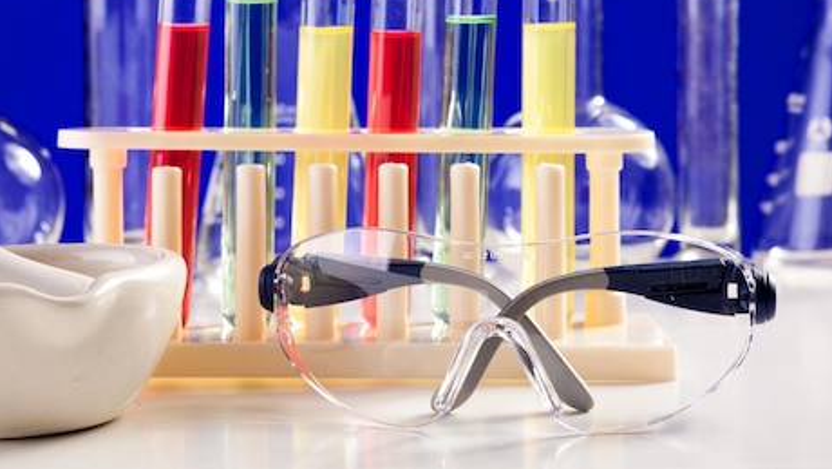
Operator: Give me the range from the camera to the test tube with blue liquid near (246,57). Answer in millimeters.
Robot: About 867 mm.
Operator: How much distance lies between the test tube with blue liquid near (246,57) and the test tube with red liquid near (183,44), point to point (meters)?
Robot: About 0.022 m.
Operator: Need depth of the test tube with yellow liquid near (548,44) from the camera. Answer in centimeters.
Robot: About 87.1 cm.
